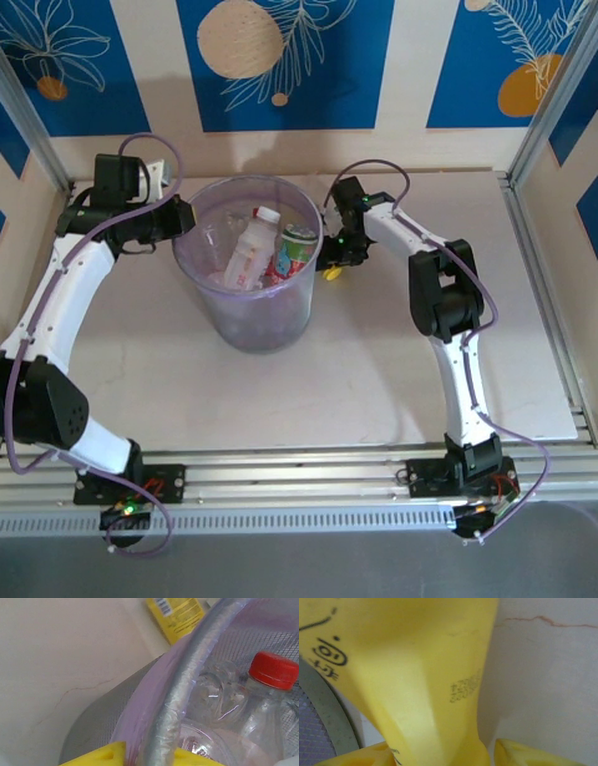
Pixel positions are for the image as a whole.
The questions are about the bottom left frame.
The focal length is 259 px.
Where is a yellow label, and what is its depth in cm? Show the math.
Location: (177, 607)
Edge pixels: (156, 622), (196, 598)
Apparent span = √((196 - 156)² + (622 - 598)²) = 47 px
Physical span ≈ 6.9 cm
Distance = focal length · physical span / apparent span = 259 · 6.9 / 47 = 38.0 cm
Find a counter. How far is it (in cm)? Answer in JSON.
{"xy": [22, 601], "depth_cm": 33.9}
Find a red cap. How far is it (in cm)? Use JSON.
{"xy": [272, 670], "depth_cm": 18.6}
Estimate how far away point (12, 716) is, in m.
0.301
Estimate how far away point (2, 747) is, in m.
0.289
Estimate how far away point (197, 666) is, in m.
0.081
